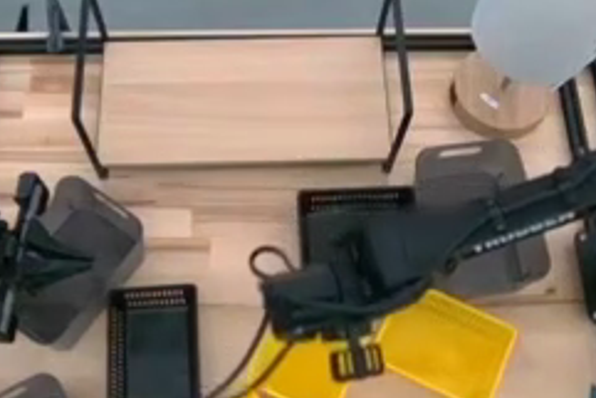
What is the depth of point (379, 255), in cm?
67.7
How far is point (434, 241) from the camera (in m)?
0.67
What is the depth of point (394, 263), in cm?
67.0
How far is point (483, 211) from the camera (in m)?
0.67
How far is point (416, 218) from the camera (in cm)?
68.1
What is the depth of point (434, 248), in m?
0.67
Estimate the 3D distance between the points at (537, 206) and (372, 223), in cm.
13.9
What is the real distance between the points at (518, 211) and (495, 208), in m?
0.02
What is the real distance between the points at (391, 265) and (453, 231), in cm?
6.1
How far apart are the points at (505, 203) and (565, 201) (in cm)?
4.7
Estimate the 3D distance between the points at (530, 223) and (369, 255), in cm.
13.6
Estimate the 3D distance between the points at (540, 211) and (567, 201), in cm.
2.3
